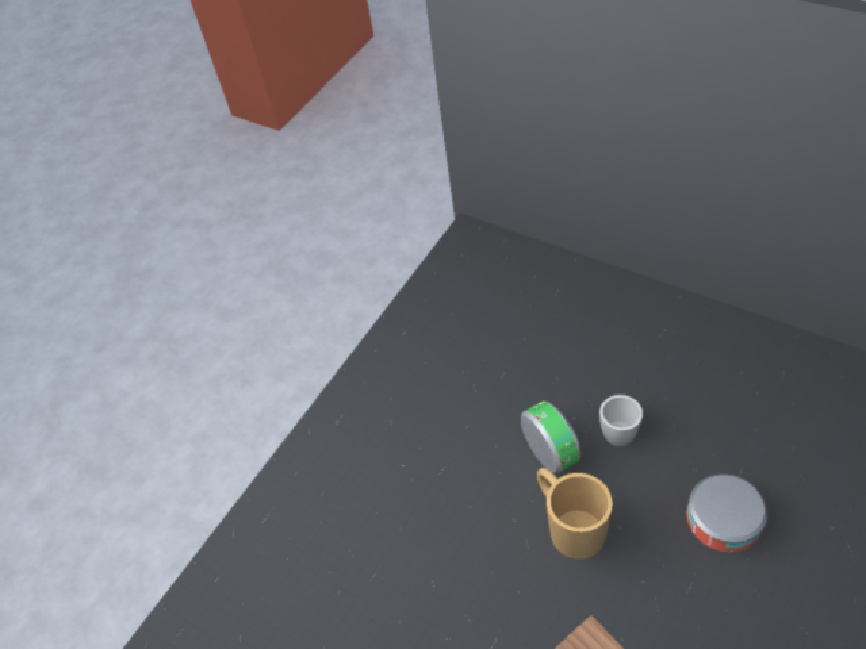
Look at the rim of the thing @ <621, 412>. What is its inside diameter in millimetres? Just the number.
44
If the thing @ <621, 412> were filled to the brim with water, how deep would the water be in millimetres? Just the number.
47
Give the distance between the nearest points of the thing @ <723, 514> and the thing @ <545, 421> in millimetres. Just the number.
132
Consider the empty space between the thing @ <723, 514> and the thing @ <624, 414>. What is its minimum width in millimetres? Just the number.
95
